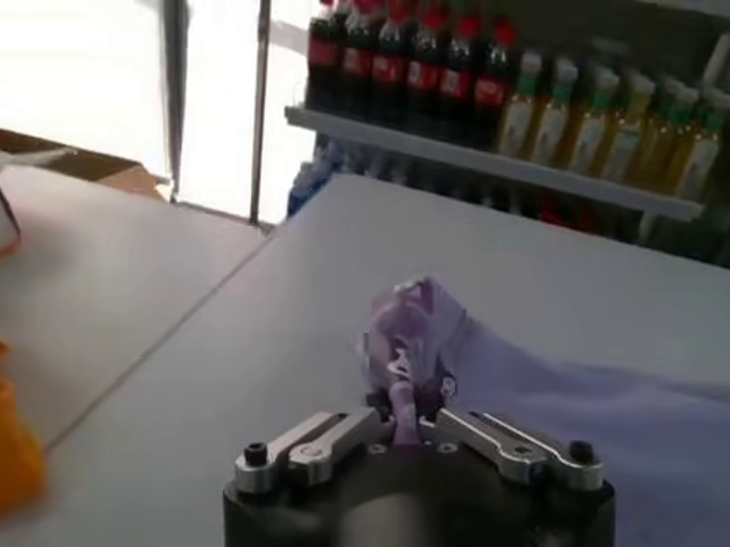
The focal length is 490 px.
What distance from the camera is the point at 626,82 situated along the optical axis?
97.1cm

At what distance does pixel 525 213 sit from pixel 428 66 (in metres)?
0.422

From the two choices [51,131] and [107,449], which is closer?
[107,449]

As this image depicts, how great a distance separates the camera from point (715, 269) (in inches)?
20.04

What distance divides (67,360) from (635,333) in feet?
1.282

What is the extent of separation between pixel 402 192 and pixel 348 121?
574mm

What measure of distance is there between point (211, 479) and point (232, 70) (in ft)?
5.900

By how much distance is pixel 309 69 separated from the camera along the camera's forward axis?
3.511ft

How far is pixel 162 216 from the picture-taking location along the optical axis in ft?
1.329

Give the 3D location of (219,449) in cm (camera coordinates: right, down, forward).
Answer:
(-6.9, 8.3, 23.0)

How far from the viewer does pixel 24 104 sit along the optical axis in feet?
6.665

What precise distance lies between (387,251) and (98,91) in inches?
77.82

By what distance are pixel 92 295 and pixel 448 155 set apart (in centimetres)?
86.1

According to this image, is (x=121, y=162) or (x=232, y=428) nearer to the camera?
(x=232, y=428)

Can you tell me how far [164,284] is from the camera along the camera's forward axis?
0.329 metres

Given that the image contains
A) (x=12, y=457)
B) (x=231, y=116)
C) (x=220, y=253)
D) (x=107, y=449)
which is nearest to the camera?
(x=12, y=457)

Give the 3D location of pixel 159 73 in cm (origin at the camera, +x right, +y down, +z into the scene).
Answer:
(-76.4, -74.3, 183.7)

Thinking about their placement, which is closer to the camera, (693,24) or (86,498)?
(86,498)

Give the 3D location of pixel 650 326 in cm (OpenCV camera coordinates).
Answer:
(23.3, 4.3, 39.4)

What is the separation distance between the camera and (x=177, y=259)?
0.356m

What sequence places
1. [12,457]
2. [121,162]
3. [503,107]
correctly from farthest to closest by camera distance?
1. [121,162]
2. [503,107]
3. [12,457]

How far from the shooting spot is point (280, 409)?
259 mm

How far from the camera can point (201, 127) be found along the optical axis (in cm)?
189.9
